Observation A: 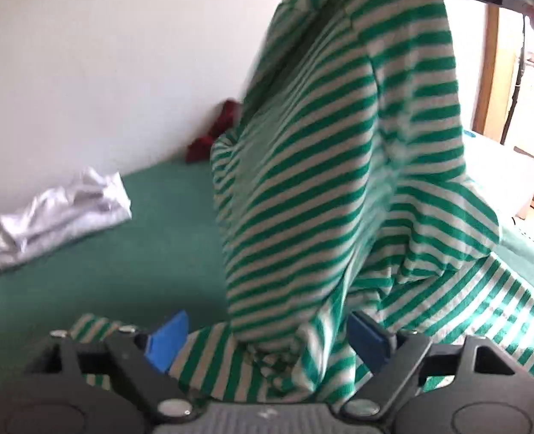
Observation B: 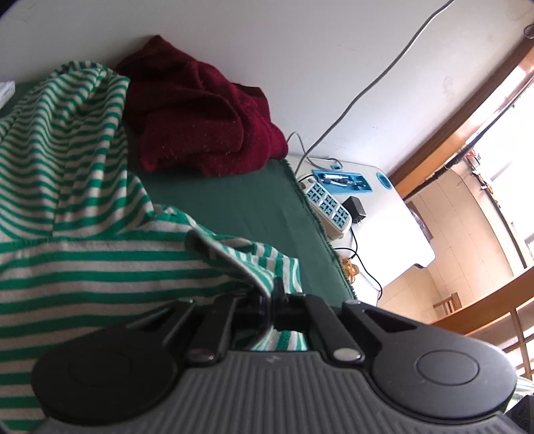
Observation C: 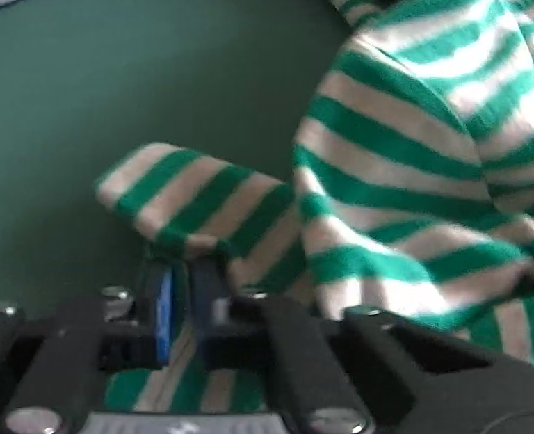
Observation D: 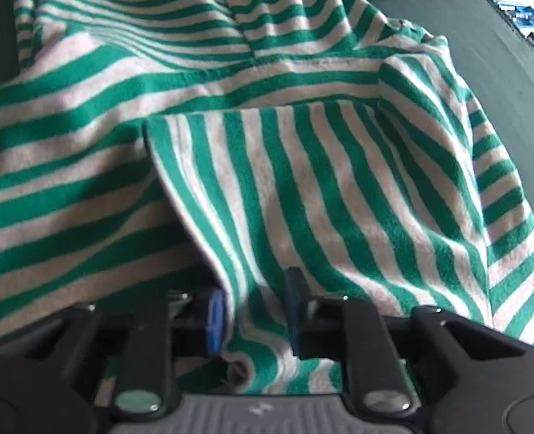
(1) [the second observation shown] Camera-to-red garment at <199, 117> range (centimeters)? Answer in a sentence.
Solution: The red garment at <199, 117> sits about 25.8 cm away.
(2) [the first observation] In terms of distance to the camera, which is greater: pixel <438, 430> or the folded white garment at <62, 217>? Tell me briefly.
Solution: The folded white garment at <62, 217>.
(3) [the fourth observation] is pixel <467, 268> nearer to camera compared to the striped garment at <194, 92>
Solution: Yep
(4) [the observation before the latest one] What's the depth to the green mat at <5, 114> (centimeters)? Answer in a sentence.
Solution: That's 22.2 cm.
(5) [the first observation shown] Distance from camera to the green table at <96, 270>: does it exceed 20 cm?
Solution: Yep
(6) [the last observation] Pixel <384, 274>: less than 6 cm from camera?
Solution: Nope
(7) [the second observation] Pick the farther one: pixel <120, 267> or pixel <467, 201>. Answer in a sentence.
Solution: Pixel <467, 201>, it's more distant.
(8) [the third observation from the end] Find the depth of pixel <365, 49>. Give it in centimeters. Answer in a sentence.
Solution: The camera is 44.9 cm from pixel <365, 49>.
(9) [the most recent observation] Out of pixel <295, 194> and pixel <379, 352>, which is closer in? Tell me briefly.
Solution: Pixel <379, 352>, it seems.
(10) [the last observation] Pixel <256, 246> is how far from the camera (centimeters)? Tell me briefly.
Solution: Maybe 14.4 cm.
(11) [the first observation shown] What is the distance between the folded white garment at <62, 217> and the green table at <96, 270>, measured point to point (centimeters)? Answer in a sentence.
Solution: It's about 12.0 cm.
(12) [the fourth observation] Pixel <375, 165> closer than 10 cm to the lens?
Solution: Nope
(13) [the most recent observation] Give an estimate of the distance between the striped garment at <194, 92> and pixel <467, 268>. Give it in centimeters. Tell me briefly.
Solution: ~14.5 cm
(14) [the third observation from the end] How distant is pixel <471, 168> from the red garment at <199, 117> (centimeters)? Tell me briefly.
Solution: 207.4 cm
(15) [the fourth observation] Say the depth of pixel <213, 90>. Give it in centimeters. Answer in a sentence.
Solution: Its depth is about 20.0 cm.
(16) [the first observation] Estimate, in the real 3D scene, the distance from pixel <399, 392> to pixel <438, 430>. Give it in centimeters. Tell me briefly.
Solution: Around 1.7 cm, point to point.
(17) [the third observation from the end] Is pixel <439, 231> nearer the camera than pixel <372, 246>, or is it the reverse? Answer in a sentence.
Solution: Pixel <372, 246> is closer.
